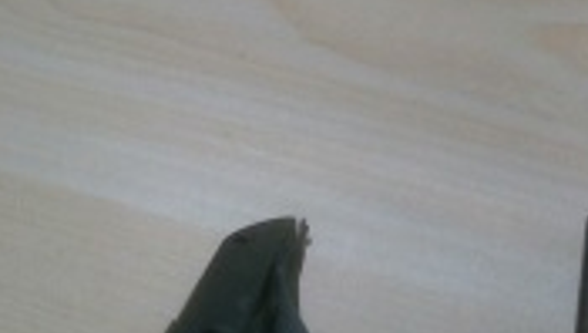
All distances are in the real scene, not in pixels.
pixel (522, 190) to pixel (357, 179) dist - 36 millimeters
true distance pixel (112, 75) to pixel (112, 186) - 33 millimeters
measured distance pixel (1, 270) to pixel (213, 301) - 119 millimeters
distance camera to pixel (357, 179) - 163 millimeters
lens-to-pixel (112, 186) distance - 184 millimeters
